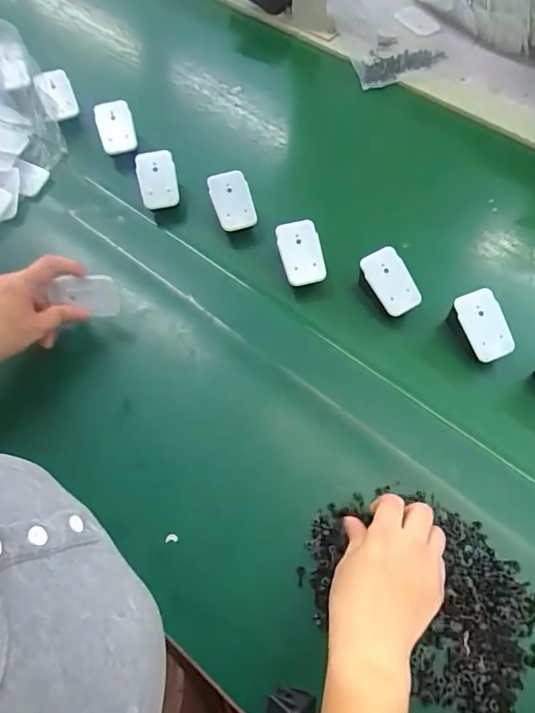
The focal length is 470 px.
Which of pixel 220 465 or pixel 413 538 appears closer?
pixel 413 538

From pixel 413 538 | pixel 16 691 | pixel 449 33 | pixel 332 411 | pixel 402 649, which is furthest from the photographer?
pixel 449 33

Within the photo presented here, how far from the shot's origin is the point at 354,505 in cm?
41.9

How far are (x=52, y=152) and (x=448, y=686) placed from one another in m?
0.68

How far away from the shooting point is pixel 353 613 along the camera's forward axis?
1.025 feet

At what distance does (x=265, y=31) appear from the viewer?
693 millimetres

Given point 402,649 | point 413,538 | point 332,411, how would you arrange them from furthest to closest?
point 332,411, point 413,538, point 402,649

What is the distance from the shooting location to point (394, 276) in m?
0.49

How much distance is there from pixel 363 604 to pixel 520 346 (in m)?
0.36

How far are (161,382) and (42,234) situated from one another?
0.22 metres

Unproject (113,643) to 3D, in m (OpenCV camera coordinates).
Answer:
(-0.083, 0.155, 0.253)

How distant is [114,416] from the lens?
19.11 inches

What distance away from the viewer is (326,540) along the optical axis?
407mm

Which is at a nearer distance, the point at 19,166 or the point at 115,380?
the point at 115,380

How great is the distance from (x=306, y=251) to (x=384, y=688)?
381mm

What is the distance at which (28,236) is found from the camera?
52.1 cm

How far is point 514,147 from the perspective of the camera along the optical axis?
615mm

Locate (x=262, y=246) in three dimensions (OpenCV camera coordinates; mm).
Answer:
(-6, -133, 565)

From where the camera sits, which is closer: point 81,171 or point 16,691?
point 16,691

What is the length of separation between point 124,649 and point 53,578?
5.5 cm

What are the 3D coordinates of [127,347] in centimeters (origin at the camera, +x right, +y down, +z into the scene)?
(-14.7, -1.0, 49.0)

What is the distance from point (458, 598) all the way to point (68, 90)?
0.69m

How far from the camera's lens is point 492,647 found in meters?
0.37
